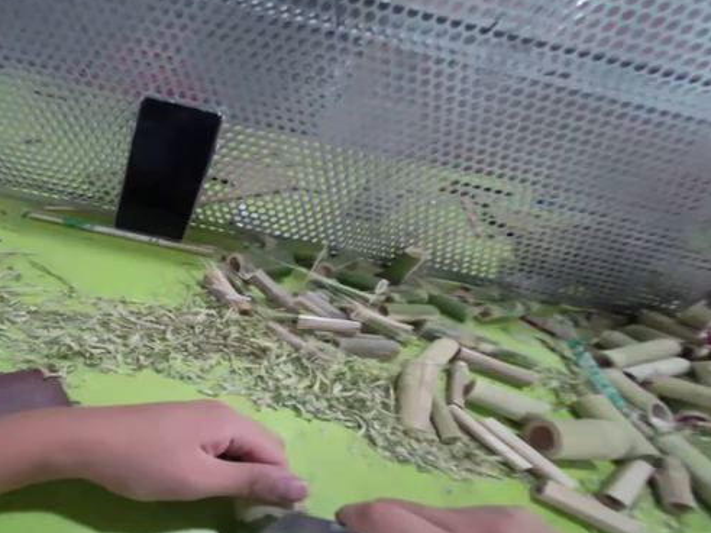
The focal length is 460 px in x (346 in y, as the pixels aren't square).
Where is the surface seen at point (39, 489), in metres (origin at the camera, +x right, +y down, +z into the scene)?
(-0.157, 0.153, 0.182)

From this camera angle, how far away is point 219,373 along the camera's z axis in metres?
0.32

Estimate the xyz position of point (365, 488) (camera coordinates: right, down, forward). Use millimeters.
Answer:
(10, 185, 284)

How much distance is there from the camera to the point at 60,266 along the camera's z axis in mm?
363

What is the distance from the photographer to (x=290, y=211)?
4.469 ft

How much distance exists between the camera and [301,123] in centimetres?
121.8

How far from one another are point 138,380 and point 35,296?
0.13 metres

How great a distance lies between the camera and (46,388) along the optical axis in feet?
0.79

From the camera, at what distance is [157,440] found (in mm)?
185

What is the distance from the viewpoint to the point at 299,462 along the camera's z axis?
28.1cm

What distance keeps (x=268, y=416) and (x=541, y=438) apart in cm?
20.8

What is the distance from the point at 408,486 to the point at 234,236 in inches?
14.72

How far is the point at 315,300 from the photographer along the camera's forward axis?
0.43 m

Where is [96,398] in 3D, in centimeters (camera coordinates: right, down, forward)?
(-16.2, 11.1, 25.4)

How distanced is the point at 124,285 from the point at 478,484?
33.6 centimetres

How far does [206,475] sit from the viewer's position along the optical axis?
0.19m

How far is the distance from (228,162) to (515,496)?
1.14 meters

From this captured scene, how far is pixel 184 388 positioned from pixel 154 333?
6.8cm
